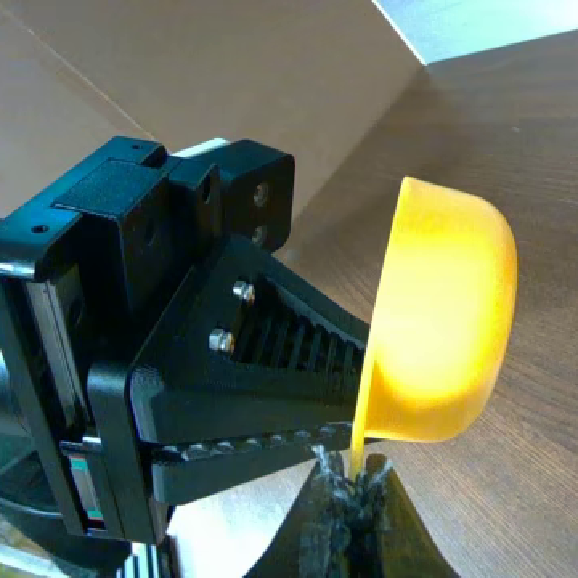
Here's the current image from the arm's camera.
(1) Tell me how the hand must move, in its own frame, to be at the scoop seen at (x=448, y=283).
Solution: 1.8 centimetres right, then 2.8 centimetres up, then 2.4 centimetres forward
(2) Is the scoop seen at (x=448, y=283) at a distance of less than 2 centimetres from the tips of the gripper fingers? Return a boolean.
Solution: false
